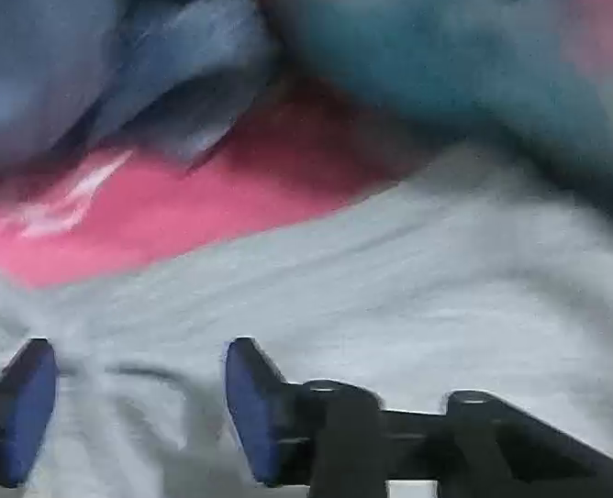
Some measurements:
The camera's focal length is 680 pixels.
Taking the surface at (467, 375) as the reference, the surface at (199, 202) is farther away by 0.058 m.
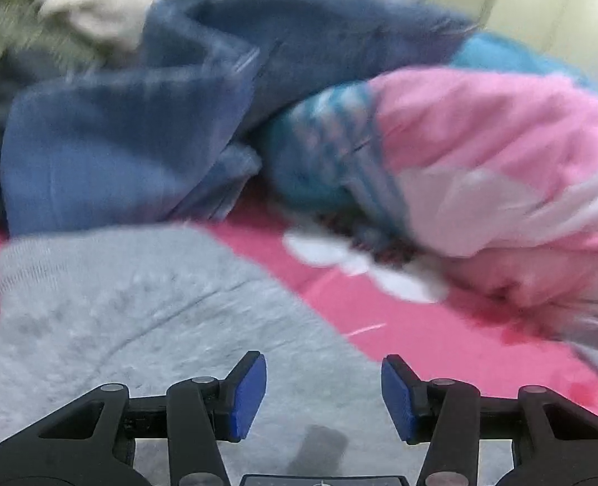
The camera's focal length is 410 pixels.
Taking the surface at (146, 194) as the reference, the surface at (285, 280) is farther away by 0.056 m.
